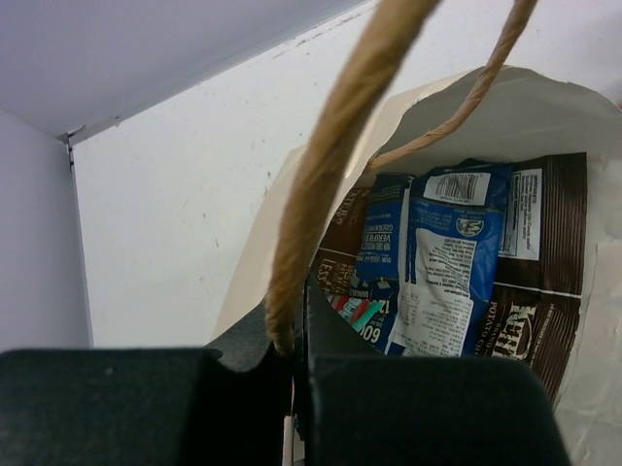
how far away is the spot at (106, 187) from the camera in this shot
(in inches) approx. 23.1 in
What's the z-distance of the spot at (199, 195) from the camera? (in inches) approx. 21.2 in
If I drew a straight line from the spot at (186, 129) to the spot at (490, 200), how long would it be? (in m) approx. 0.464 m
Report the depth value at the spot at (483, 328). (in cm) approx. 27.9 cm
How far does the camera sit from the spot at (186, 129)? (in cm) approx. 57.8 cm
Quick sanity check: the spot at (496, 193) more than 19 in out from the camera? no
